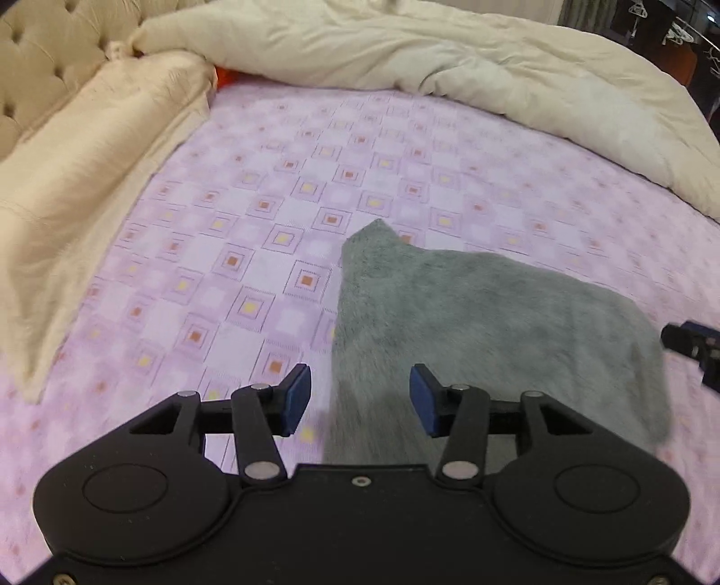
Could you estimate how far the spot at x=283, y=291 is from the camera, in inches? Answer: ~11.5 in
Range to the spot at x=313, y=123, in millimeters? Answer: ~467 mm
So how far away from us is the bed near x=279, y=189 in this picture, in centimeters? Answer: ~37.4 cm
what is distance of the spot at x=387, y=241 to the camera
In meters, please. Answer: ~0.313 m
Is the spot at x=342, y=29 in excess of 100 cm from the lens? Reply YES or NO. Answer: NO
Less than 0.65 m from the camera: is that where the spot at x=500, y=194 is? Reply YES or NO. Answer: YES
